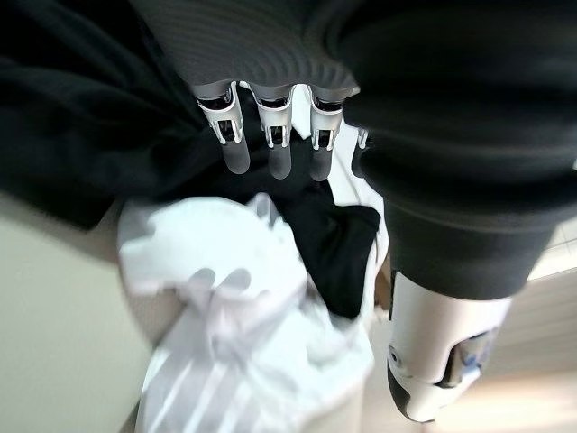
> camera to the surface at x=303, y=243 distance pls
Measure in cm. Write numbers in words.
twenty-seven centimetres
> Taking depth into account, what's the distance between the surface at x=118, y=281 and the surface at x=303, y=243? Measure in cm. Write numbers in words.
sixteen centimetres
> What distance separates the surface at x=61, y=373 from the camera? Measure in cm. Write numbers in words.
seventeen centimetres
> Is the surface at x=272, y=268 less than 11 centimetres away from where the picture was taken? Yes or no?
no
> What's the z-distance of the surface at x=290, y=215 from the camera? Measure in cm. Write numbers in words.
twenty-seven centimetres
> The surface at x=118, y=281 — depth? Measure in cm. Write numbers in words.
twenty centimetres
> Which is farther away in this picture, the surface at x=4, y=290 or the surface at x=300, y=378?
the surface at x=300, y=378
